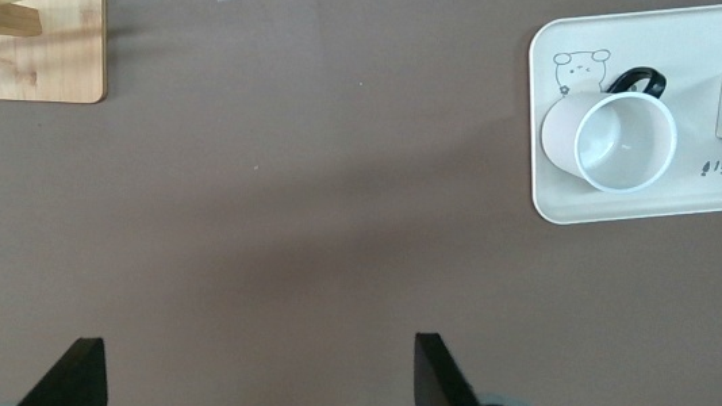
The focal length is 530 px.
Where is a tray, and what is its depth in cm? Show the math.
Location: (579, 54)
Edges: (626, 14), (630, 217)
Size in the image = sqrt((630 - 626)^2 + (217 - 14)^2) = 203 px
Physical size: about 22.0 cm
Depth = focal length * physical size / size in the image = 530 * 22.0 / 203 = 57.4 cm
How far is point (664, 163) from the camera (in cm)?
48.4
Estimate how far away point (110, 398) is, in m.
0.61
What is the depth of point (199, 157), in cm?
57.1
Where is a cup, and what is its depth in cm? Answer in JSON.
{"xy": [611, 140], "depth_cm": 56.4}
